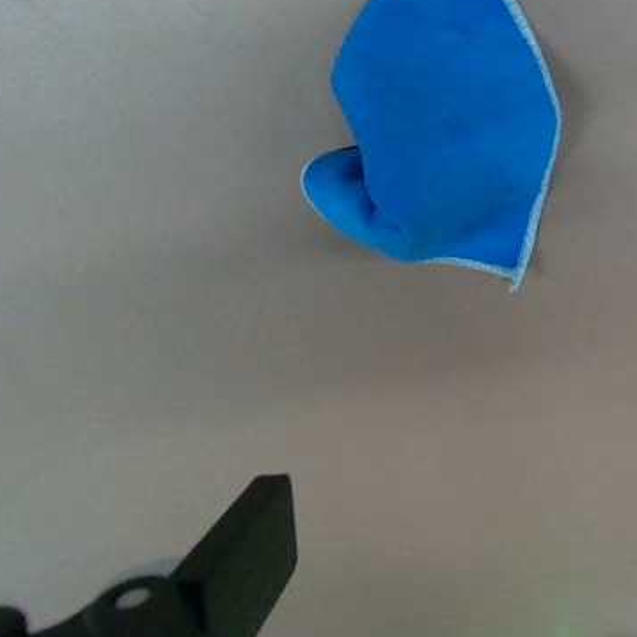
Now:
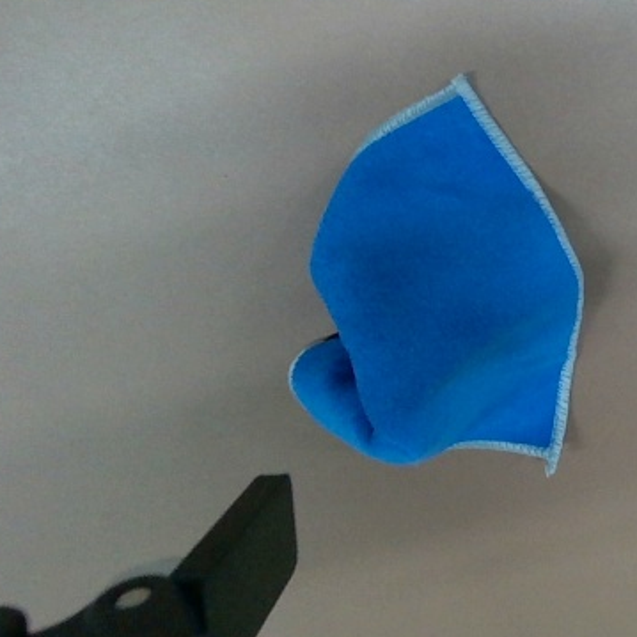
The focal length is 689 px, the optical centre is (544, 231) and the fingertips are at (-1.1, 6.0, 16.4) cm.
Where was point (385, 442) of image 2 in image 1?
[384, 220]
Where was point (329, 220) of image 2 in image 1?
[351, 39]
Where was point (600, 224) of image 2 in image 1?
[581, 78]
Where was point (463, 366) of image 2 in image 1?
[454, 171]
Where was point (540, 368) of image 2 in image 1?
[516, 198]
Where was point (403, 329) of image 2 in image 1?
[407, 132]
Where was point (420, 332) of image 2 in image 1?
[421, 136]
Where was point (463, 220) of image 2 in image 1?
[466, 54]
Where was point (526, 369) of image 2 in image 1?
[504, 197]
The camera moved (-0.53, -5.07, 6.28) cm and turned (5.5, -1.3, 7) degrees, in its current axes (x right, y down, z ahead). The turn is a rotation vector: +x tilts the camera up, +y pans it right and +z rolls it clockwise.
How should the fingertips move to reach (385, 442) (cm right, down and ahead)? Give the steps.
Same point in image 1: (384, 220)
Lens distortion: small
Corrected for the turn = (384, 220) rotated by (-5.5, 1.3, -7) degrees = (404, 305)
Disparity in y = 305 - 442 = -137 px
Pixels from centre = 305 - 231 = 74 px
Depth = (focal length × move down - pixels from centre × move ahead) / disparity = (689 × (-5.07) - 74 × 6.28) / (-137) = (-3493.23 - 464.72) / (-137) = -3957.95 / (-137) = 28.9 cm
Right of the camera = (x - centre x) × depth / focal length = (385 - 544) × 28.9 / 689 = -6.7 cm
Down from the camera = (y - centre y) × depth / focal length = (442 - 231) × 28.9 / 689 = 8.9 cm
Offset = (right, down, depth) - fingertips = (-6.7, 8.9, 28.9) - (-1.1, 6.0, 16.4) = (-5.6, 2.9, 12.5) cm
Between the fingers? no
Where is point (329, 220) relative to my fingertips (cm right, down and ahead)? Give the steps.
Same point in image 1: (351, 39)
Lens distortion: small
Corrected for the turn = (351, 39) rotated by (-5.5, 1.3, -7) degrees = (354, 133)
Disparity in y = 133 - 220 = -87 px
Pixels from centre = 133 - 231 = -98 px
Depth = (focal length × move down - pixels from centre × move ahead) / disparity = (689 × (-5.07) - (-98) × 6.28) / (-87) = (-3493.23 - (-615.44)) / (-87) = -2877.79 / (-87) = 33.1 cm
Right of the camera = (x - centre x) × depth / focal length = (329 - 544) × 33.1 / 689 = -10.3 cm
Down from the camera = (y - centre y) × depth / focal length = (220 - 231) × 33.1 / 689 = -0.5 cm
Offset = (right, down, depth) - fingertips = (-10.3, -0.5, 33.1) - (-1.1, 6.0, 16.4) = (-9.2, -6.5, 16.7) cm
Between the fingers? no
